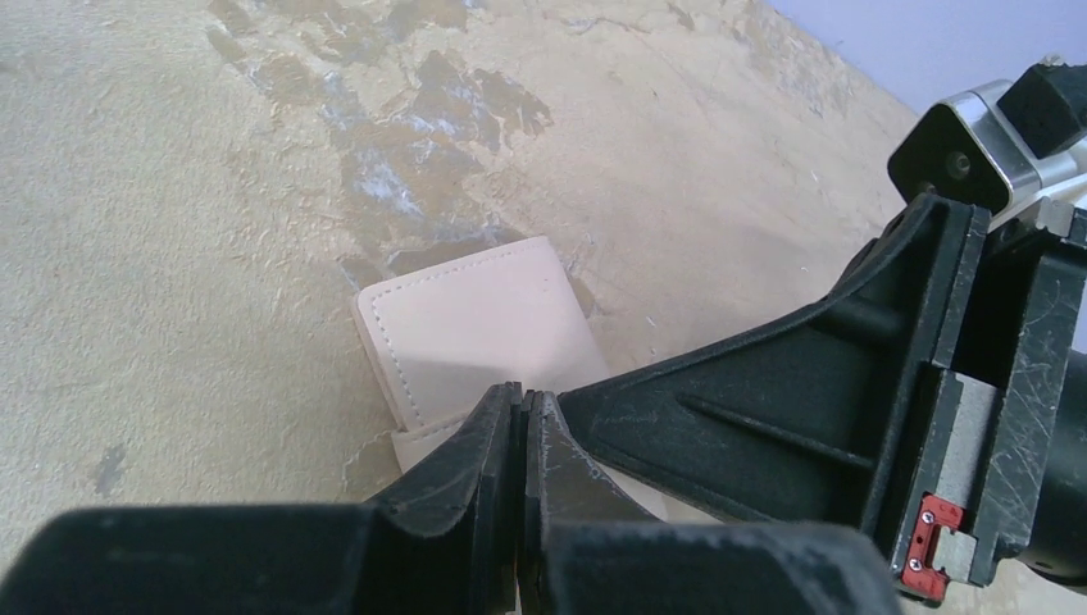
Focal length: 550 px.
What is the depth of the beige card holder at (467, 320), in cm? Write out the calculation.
Real size ≈ 6.4 cm
Edge pixels: (379, 381), (574, 294)
Size in pixels = sqrt((574 - 379)^2 + (381 - 294)^2) = 214 px
Depth = focal length * real size / size in pixels = 550 * 6.4 / 214 = 16.4 cm
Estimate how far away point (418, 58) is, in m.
0.208
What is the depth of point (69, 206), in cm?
13.5
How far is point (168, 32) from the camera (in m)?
0.159
